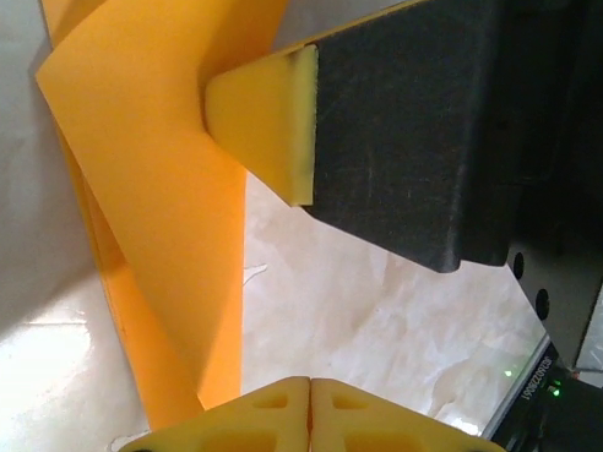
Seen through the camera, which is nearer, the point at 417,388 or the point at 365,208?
the point at 365,208

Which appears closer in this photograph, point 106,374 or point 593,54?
point 593,54

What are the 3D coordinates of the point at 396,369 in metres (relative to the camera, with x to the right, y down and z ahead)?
(0.043, 0.064, 0.216)

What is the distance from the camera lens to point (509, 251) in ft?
0.370

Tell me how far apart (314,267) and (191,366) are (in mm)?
53

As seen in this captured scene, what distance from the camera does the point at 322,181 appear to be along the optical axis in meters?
0.100

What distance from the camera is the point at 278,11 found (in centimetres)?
12.8

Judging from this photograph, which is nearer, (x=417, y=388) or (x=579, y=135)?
(x=579, y=135)

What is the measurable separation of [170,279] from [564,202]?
0.091 metres

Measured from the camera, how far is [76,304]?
110mm

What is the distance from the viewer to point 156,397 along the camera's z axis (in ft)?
0.419

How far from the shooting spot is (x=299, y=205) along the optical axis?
0.103 meters

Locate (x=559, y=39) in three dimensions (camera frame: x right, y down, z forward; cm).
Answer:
(4.5, -3.3, 8.4)

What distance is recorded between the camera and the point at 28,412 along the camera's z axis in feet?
0.351

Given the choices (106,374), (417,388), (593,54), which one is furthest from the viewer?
(417,388)

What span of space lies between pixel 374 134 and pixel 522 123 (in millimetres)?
28

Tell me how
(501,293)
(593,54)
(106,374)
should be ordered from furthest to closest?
1. (501,293)
2. (106,374)
3. (593,54)

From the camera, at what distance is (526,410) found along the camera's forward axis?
1.118ft

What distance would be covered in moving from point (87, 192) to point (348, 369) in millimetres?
124

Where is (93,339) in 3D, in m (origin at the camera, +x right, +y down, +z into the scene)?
(-0.049, 0.027, 0.114)

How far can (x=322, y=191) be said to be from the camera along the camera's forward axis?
10.1cm

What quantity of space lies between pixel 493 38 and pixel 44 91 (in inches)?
3.36

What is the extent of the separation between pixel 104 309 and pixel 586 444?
13.32 inches
